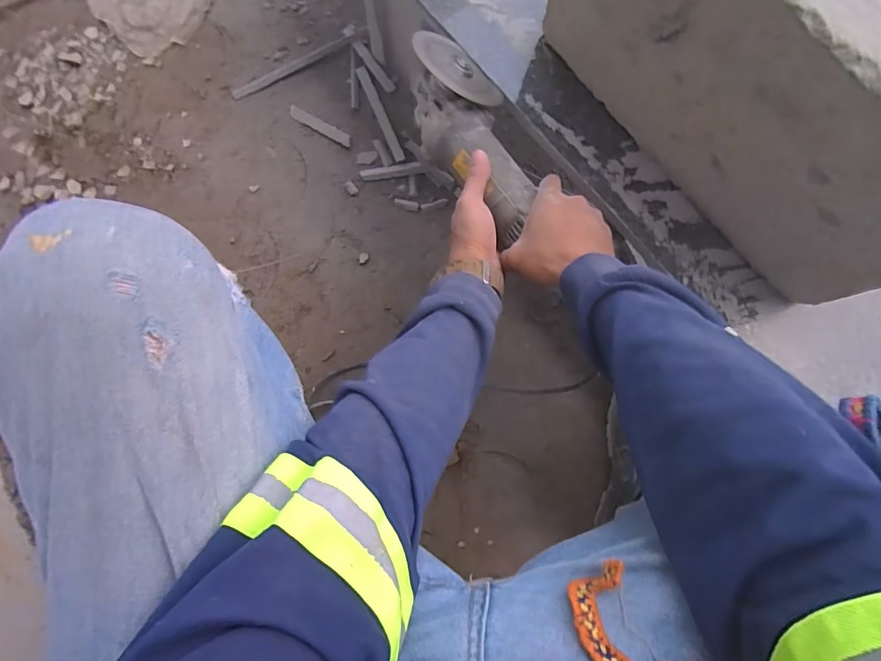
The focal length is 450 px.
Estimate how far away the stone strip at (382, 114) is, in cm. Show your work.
Edge pixels: (359, 66), (400, 161)
Actual size ~ 17.2 cm
Size in pixels = sqrt((400 - 359)**2 + (161 - 66)**2) = 103 px
Distance from the camera = focal length * actual size / size in pixels = 450 * 17.2 / 103 = 75.1 cm
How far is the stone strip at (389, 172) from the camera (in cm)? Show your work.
Edge pixels: (360, 176), (425, 167)
Actual size ~ 10.8 cm
Size in pixels = sqrt((425 - 360)**2 + (176 - 167)**2) = 66 px
Distance from the camera = focal length * actual size / size in pixels = 450 * 10.8 / 66 = 73.6 cm
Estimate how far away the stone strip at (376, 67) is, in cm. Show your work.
Edge pixels: (355, 42), (393, 91)
Actual size ~ 10.6 cm
Size in pixels = sqrt((393 - 355)**2 + (91 - 42)**2) = 62 px
Distance from the camera = focal length * actual size / size in pixels = 450 * 10.6 / 62 = 76.9 cm
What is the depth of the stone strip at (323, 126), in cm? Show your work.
Edge pixels: (289, 109), (351, 143)
Actual size ~ 11.5 cm
Size in pixels = sqrt((351 - 289)**2 + (143 - 109)**2) = 71 px
Distance from the camera = focal length * actual size / size in pixels = 450 * 11.5 / 71 = 72.9 cm
